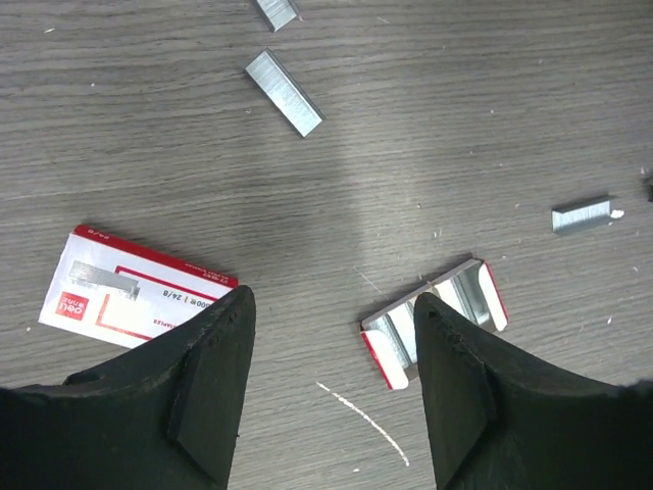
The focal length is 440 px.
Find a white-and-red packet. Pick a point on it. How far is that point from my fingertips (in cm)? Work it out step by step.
Where the fingertips would meet: pixel (331, 300), depth ≈ 14.9 cm
White-and-red packet: pixel (127, 291), depth ≈ 17.6 cm
Forward = object depth - fingertip depth = 17.6 - 14.9 = 2.7 cm
Right of the fingertips ≈ -8.2 cm
Down from the fingertips ≈ 0.0 cm
Straight-line distance = √(forward² + right² + down²) = √(2.7² + (-8.2)² + 0.0²) = 8.6 cm
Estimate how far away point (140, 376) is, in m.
0.075
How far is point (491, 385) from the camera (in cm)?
7.4
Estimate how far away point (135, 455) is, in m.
0.062
